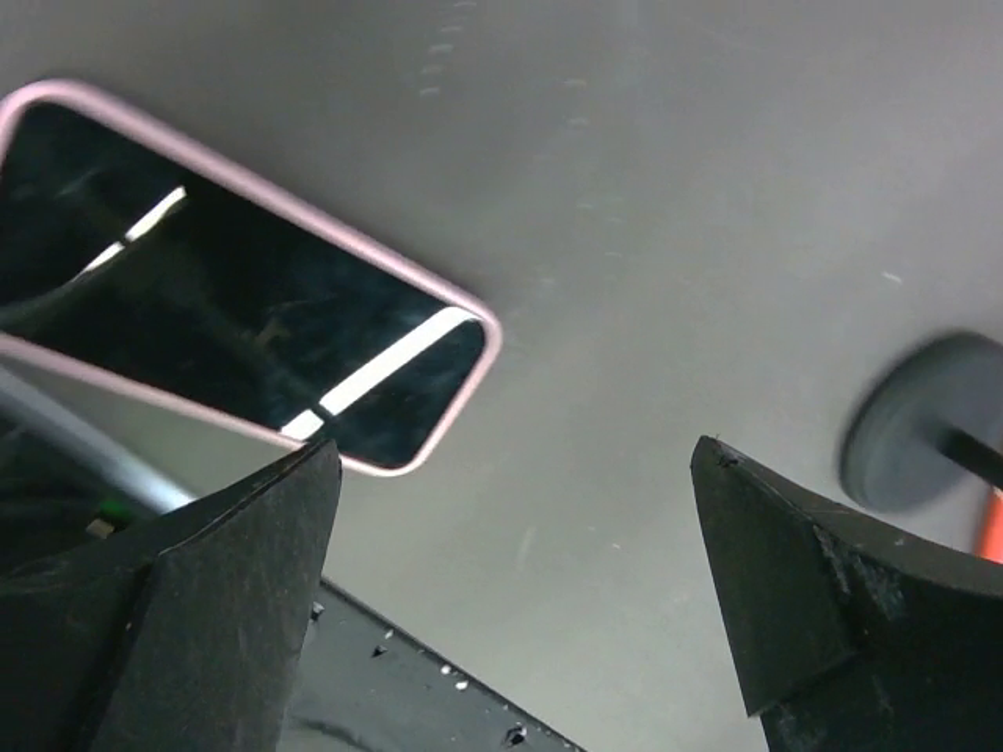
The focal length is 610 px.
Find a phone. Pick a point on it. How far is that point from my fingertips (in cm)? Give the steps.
Where the fingertips would meet: pixel (513, 456), depth ≈ 14.9 cm
Phone: pixel (159, 265), depth ≈ 17.4 cm
Ahead = object depth - fingertip depth = 17.4 - 14.9 = 2.5 cm
Right of the fingertips ≈ -10.1 cm
Down from the fingertips ≈ -5.1 cm
Straight-line distance = √(ahead² + right² + down²) = √(2.5² + (-10.1)² + (-5.1)²) = 11.6 cm
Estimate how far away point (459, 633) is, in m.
0.301
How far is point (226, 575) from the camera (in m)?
0.092
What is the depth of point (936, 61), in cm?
23.9
